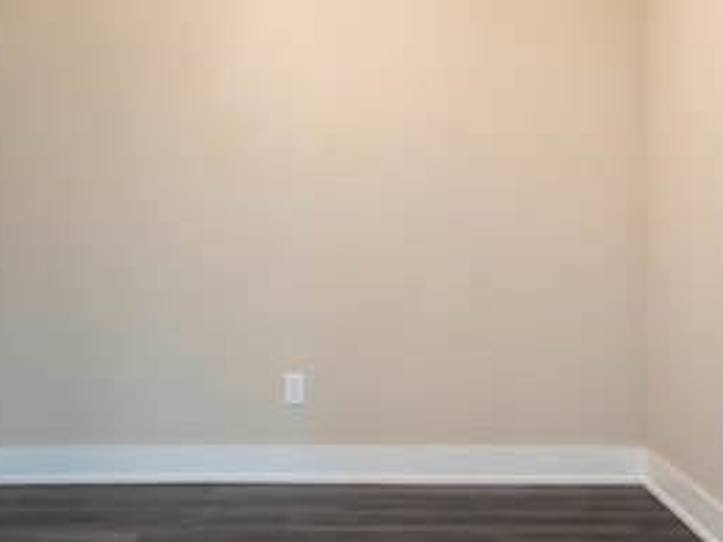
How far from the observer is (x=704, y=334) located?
311 cm

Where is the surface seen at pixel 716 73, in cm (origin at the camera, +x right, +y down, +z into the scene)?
(122, -69, 292)

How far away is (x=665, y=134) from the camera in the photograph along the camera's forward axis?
132 inches

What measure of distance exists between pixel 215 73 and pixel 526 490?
84.1 inches

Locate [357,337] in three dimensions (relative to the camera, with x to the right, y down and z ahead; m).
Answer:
(-0.02, 0.27, 3.57)

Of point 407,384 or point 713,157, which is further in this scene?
point 407,384

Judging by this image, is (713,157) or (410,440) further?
(410,440)

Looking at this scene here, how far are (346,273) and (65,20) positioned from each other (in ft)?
5.17

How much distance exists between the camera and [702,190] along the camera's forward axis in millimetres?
3073

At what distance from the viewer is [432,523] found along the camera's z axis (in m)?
3.20

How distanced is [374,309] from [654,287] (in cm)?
115

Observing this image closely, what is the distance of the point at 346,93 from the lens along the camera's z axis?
3.44 meters

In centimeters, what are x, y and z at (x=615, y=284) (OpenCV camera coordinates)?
(106, 4, 359)

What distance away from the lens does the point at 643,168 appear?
3544 mm

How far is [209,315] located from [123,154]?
76 centimetres

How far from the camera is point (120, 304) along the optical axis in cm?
348

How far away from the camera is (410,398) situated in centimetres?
360

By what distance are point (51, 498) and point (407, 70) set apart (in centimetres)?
225

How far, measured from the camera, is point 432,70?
345 centimetres

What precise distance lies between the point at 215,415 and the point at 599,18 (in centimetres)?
231
